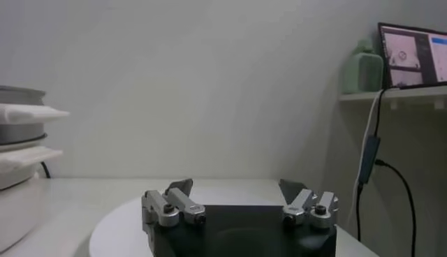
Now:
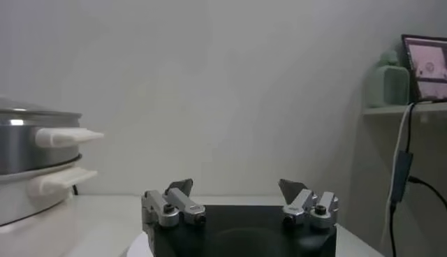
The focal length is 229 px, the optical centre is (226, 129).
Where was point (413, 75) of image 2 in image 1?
[386, 62]
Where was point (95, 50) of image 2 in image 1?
[65, 27]
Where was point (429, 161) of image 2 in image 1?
[397, 146]
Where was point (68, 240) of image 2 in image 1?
[34, 220]
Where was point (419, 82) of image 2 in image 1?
[391, 70]
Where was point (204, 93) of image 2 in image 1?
[181, 76]
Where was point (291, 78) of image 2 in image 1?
[270, 63]
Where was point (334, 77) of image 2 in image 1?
[311, 63]
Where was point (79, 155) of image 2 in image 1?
[44, 134]
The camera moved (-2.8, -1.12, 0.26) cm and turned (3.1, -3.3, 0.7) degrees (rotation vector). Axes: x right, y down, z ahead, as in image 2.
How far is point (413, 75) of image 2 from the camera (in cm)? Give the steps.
In image 1: (386, 62)
Lens distortion: small
Without the rotation = (386, 62) rotated by (-3.1, 3.3, -0.7) degrees = (403, 71)
Shift in x = 403 - 413 = -10 px
Pixels from centre = 403 - 226 = 177 px
Depth = (focal length × move right - pixels from centre × move ahead) / shift = (229 × (-2.8) - 177 × 0.26) / (-10) = (-641.2 - 46.02) / (-10) = -687.22 / (-10) = 68.7 cm
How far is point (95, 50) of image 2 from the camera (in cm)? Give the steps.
In image 1: (65, 27)
Lens distortion: small
Without the rotation = (65, 27) rotated by (-3.1, 3.3, -0.7) degrees = (86, 47)
Shift in x = 86 - 95 = -9 px, too small to triangulate
Depth ≈ 61.9 cm
